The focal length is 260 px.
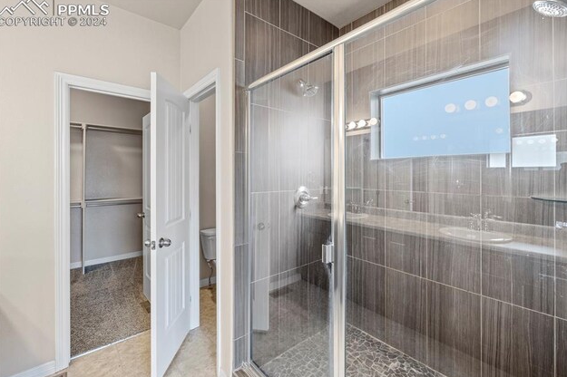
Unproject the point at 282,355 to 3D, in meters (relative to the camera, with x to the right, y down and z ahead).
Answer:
(-0.01, 1.10, 1.75)

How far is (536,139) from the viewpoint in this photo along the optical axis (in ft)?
4.26

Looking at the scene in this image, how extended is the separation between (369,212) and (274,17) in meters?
1.57

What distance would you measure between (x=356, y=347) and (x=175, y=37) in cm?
288

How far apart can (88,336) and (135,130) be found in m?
2.90

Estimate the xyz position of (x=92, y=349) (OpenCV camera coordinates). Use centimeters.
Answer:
(-150, 126, 210)

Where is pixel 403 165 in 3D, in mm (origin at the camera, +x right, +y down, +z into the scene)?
(759, -147, 1672)

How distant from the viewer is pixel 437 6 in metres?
1.36

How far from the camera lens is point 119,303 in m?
2.82

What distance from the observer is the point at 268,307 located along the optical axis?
1818 millimetres

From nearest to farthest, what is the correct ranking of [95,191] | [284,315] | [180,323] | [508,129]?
[508,129] < [284,315] < [180,323] < [95,191]

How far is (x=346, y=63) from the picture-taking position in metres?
1.37

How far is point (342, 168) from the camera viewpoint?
4.55 ft

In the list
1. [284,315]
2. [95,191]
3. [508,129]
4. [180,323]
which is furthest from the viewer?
[95,191]

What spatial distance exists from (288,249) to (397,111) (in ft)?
3.71

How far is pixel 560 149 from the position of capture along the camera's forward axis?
1249 mm

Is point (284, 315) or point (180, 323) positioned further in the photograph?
point (180, 323)

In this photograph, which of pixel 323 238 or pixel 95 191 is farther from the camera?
pixel 95 191

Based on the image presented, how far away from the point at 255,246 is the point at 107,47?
6.32ft

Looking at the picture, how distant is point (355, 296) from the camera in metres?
1.59

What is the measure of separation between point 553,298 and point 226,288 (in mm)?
1858

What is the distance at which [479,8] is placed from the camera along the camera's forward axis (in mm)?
1403

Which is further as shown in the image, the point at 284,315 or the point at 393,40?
the point at 284,315
